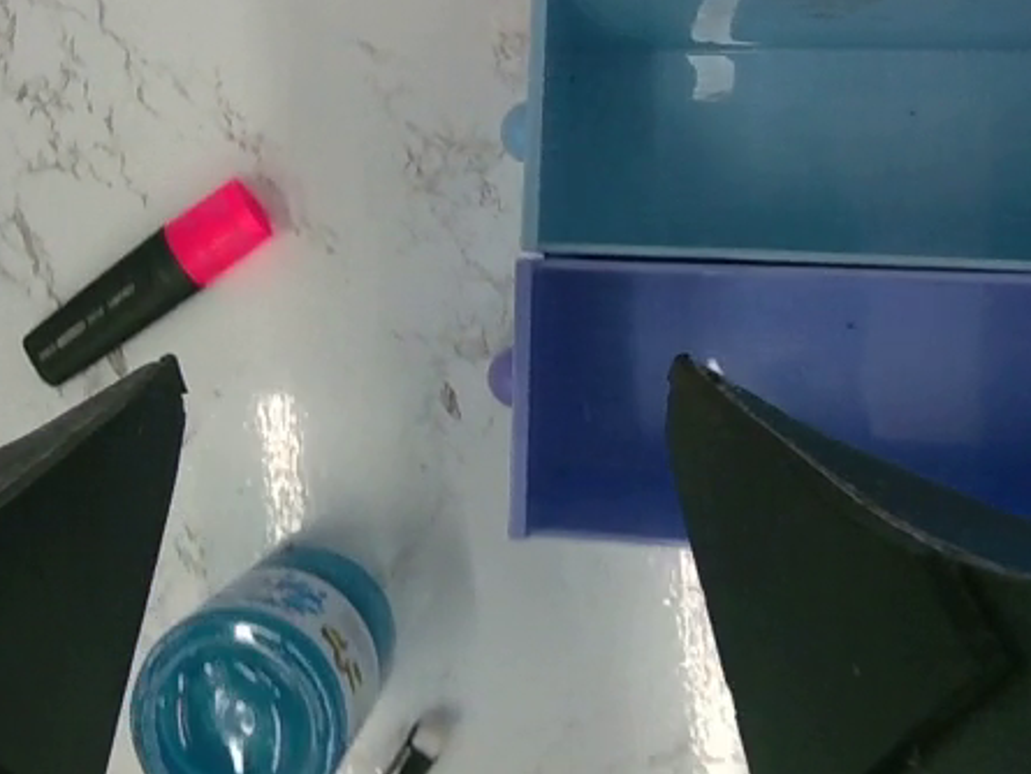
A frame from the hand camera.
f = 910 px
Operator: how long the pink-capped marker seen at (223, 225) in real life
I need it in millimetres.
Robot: around 105 millimetres
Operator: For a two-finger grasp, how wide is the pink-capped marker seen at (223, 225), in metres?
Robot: around 0.025 metres
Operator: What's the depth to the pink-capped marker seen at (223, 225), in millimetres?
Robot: around 317 millimetres
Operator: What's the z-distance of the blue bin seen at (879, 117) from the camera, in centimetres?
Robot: around 29.2 centimetres
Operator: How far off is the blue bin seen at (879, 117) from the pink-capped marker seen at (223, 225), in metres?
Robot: around 0.222 metres
